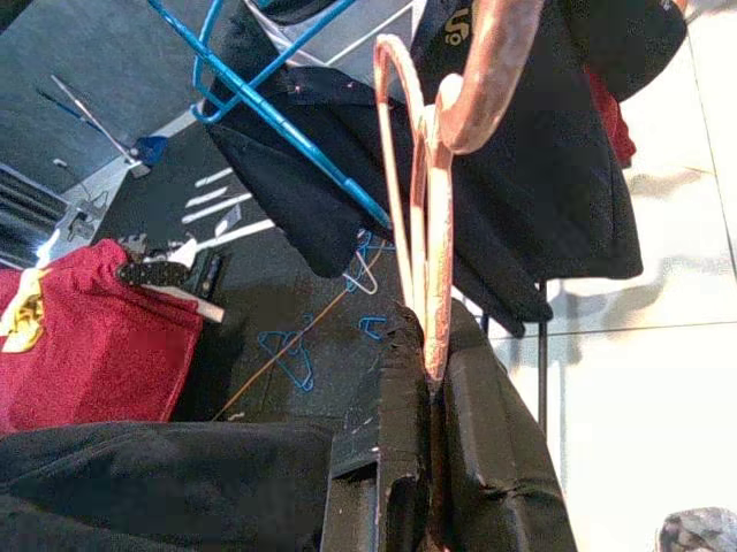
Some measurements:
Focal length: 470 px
How much distance separates the camera from point (x=364, y=304)? In metres, please. Return JSON. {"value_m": 1.220}
How far off is point (x=668, y=162) from whoever took this picture? In metres, please. Return JSON. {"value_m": 0.993}
Depth check: which is nearer the camera, point (x=22, y=290) or point (x=419, y=376)? Return JSON. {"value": "point (x=419, y=376)"}
How much distance lies between point (x=364, y=304) and point (x=349, y=472), point to point? In metres, please. Return JSON. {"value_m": 1.157}
